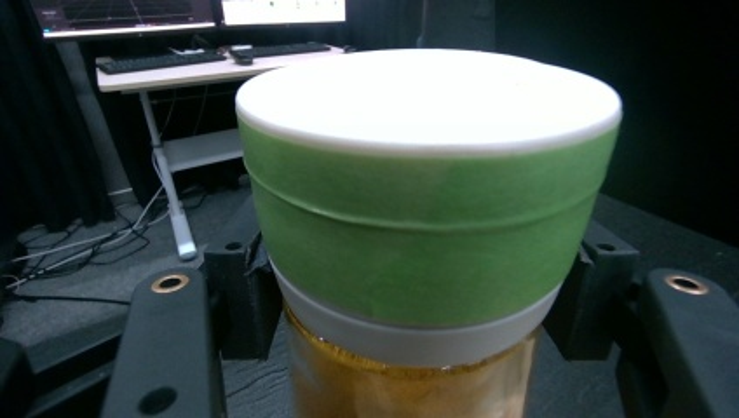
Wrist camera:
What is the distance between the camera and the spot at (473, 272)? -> About 0.06 m
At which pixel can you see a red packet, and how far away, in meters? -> There isn't a red packet in this view.
